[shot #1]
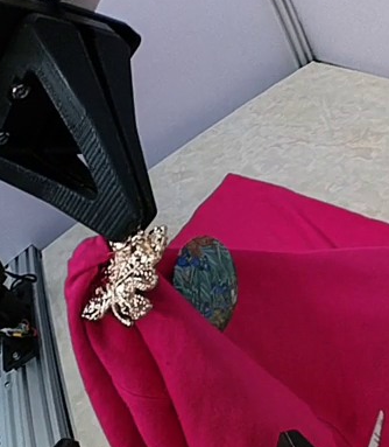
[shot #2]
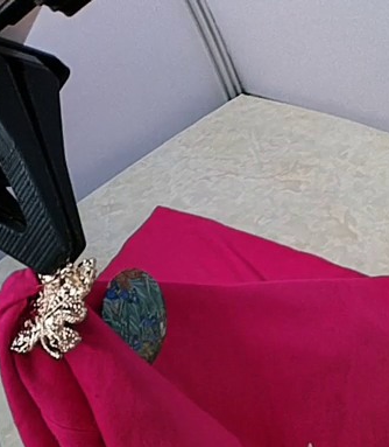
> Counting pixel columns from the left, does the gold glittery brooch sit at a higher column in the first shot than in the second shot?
yes
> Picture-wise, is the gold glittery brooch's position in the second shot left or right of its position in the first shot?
left
